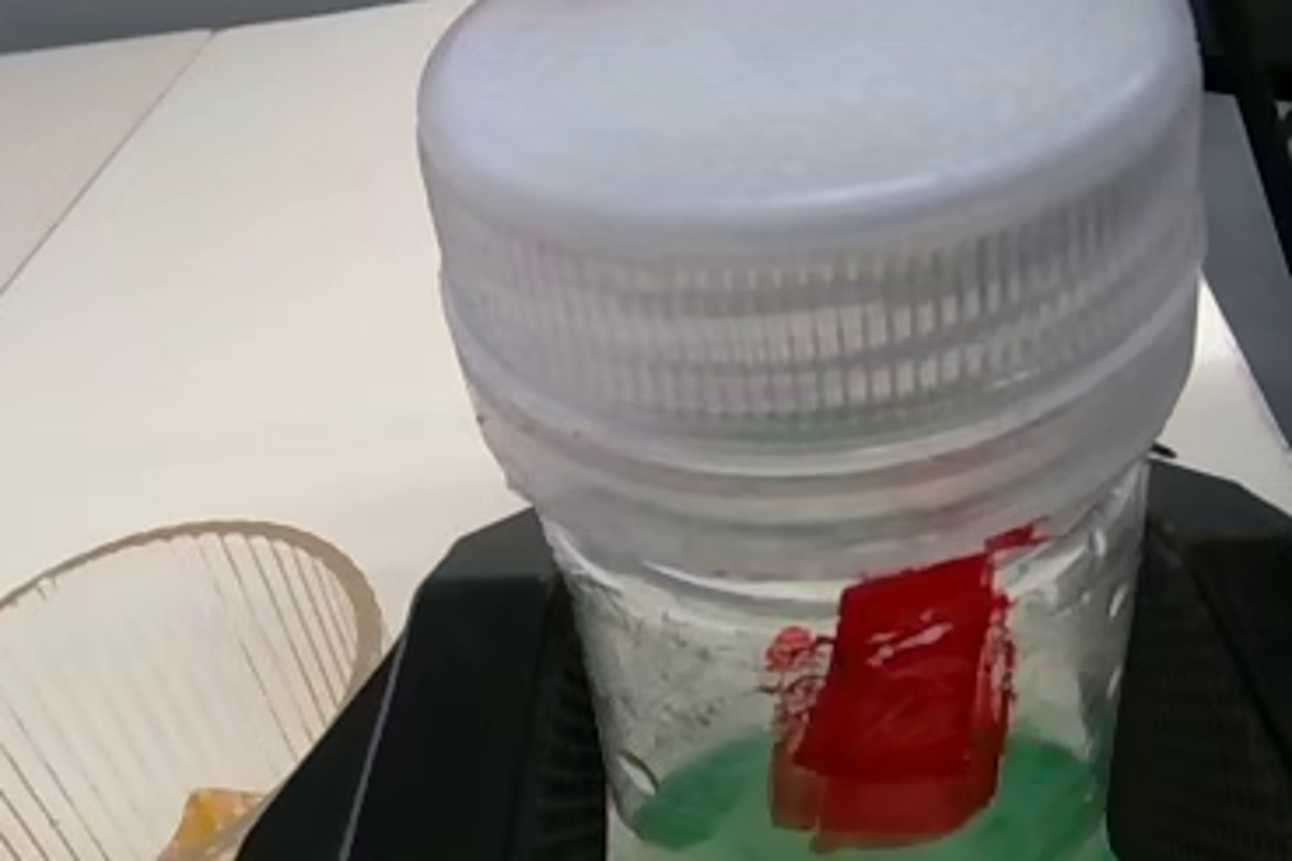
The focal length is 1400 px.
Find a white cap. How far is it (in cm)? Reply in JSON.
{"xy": [817, 201], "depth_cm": 5.4}
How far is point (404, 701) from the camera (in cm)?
6.9
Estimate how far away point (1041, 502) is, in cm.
6.3
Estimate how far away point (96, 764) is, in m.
0.219
